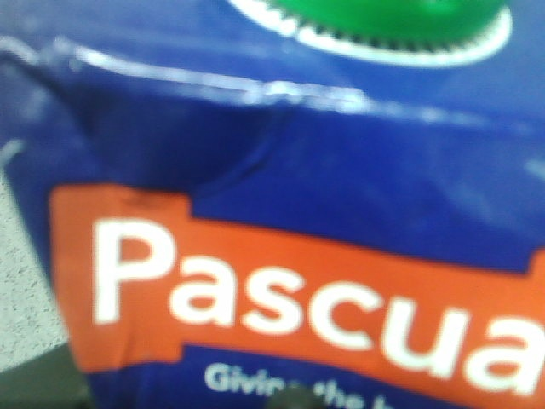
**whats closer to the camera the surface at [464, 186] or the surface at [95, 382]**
the surface at [464, 186]

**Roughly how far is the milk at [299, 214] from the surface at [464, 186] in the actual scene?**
about 0.5 inches

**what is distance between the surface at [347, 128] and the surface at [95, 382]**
about 1.9 inches

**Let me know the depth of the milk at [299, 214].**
about 1.4 inches

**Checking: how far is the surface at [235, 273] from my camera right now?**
about 1.5 inches

